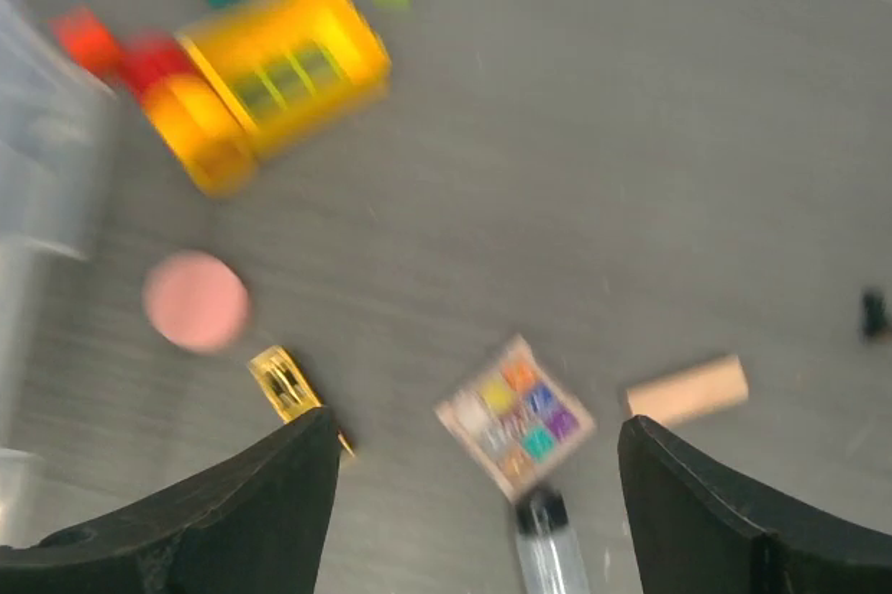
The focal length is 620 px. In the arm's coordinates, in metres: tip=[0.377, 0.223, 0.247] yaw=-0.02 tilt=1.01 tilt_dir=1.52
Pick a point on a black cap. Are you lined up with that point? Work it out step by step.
Black cap: pixel (540, 511)
Spot straight below the gripper: (462, 432)
Gap right in the picture ≈ 0.044 m
Gap up in the picture ≈ -0.044 m
Picture right, in the arm's axes = (cos(yaw), sin(yaw)) = (cos(-0.02), sin(-0.02)) = (1.000, -0.020)
Picture up, in the arm's axes = (-sin(yaw), cos(yaw)) = (0.020, 1.000)
Move = gap right · picture right + gap up · picture up = 0.044 · (1.000, -0.020) + (-0.044) · (0.020, 1.000) = (0.043, -0.045) m
New position = tip + move = (0.377, 0.223) + (0.043, -0.045) = (0.420, 0.178) m
Length of the move = √(0.043² + (-0.045)²) = 0.062 m
Lined up (within 0.02 m)? 0.062 ≥ 0.02, so no
